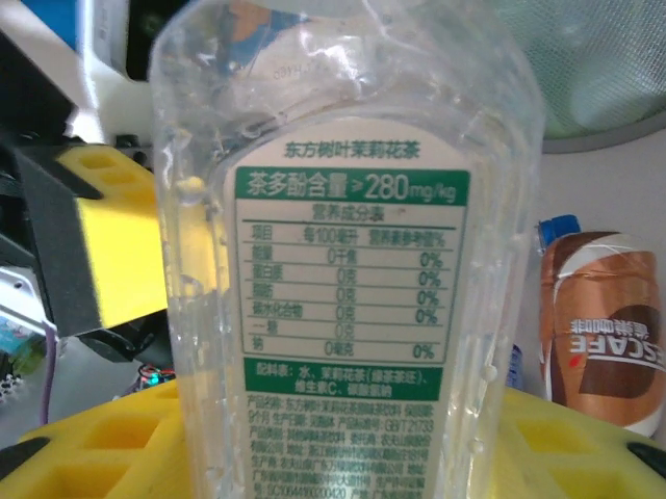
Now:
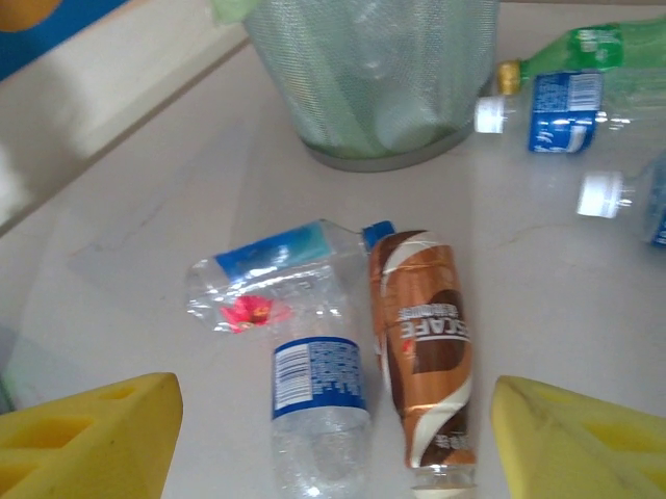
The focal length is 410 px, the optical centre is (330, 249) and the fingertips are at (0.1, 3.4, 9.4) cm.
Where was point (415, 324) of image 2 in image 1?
[588, 339]
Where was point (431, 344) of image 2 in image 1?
[607, 365]
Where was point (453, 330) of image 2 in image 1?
[639, 353]
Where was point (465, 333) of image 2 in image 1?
[656, 359]
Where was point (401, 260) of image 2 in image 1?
[580, 264]
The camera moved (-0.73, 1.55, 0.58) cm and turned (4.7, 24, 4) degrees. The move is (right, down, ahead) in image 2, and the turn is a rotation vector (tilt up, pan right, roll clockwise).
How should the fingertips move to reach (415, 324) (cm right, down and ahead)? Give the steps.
Same point in image 1: (588, 339)
Lens distortion: small
Without the rotation = (588, 339) rotated by (-4.7, -24, -4) degrees = (397, 349)
Parallax in y = 349 - 324 = 25 px
Pixels from centre = 349 - 249 = 100 px
Depth = (focal length · move down - pixels from centre · move ahead) / parallax = (410 · 1.55 - 100 · 0.58) / 25 = (635.5 - 58) / 25 = 577.5 / 25 = 23.1 cm
Right of the camera = (x - centre x) · depth / focal length = (415 - 330) · 23.1 / 410 = 4.8 cm
Down from the camera = (y - centre y) · depth / focal length = (324 - 249) · 23.1 / 410 = 4.2 cm
From the fingertips = (right, down, depth) - fingertips = (4.8, 4.2, 23.1) - (0.1, 3.4, 9.4) = (4.7, 0.8, 13.7) cm
If I closed now, would that point be between the fingertips? no
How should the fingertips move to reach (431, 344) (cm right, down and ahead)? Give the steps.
Same point in image 1: (607, 365)
Lens distortion: small
Without the rotation = (607, 365) rotated by (-4.7, -24, -4) degrees = (413, 369)
Parallax in y = 369 - 344 = 25 px
Pixels from centre = 369 - 249 = 120 px
Depth = (focal length · move down - pixels from centre · move ahead) / parallax = (410 · 1.55 - 120 · 0.58) / 25 = (635.5 - 69.6) / 25 = 565.9 / 25 = 22.6 cm
Right of the camera = (x - centre x) · depth / focal length = (431 - 330) · 22.6 / 410 = 5.6 cm
Down from the camera = (y - centre y) · depth / focal length = (344 - 249) · 22.6 / 410 = 5.2 cm
From the fingertips = (right, down, depth) - fingertips = (5.6, 5.2, 22.6) - (0.1, 3.4, 9.4) = (5.5, 1.8, 13.2) cm
If I closed now, would that point be between the fingertips? no
